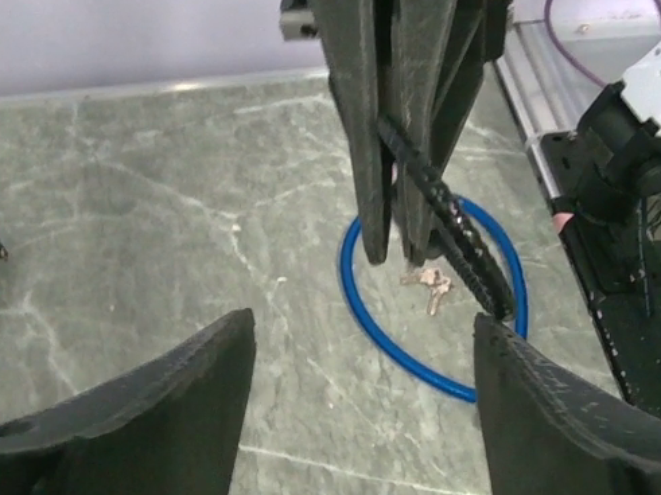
What's the camera depth reading for the surface at <137, 206>?
Answer:
The camera is separated from the surface at <137, 206> by 604mm.
Can you measure the surface at <438, 401> to the surface at <255, 51>?
Answer:
Measured point to point, the surface at <438, 401> and the surface at <255, 51> are 467mm apart.
How far does the surface at <364, 416> lie from the point of view of this shot?
Answer:
Relative to the camera, the surface at <364, 416> sits at a depth of 486mm.
